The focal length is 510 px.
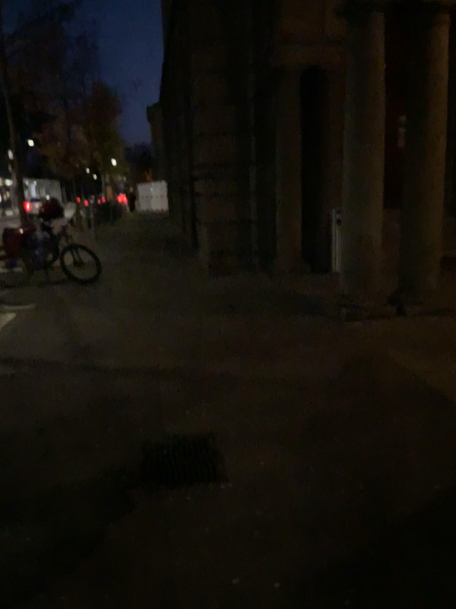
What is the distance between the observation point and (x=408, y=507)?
236 cm

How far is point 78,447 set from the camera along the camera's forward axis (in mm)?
3057

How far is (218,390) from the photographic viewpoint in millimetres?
3850

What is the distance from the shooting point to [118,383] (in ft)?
13.2

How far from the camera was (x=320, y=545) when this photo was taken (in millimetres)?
2150

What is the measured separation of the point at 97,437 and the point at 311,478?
4.44 feet

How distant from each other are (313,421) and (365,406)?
398 mm

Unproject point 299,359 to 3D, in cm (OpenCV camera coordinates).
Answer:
(62, 53, 438)

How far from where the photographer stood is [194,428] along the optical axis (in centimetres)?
332

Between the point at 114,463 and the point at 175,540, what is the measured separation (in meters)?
0.79

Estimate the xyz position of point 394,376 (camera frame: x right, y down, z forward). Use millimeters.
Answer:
(1273, 593, 3877)

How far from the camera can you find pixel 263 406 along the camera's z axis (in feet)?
11.6

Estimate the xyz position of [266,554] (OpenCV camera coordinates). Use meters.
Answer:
(0.16, 1.06, 2.12)

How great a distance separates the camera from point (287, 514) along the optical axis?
2373 mm

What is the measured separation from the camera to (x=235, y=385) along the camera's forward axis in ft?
12.8
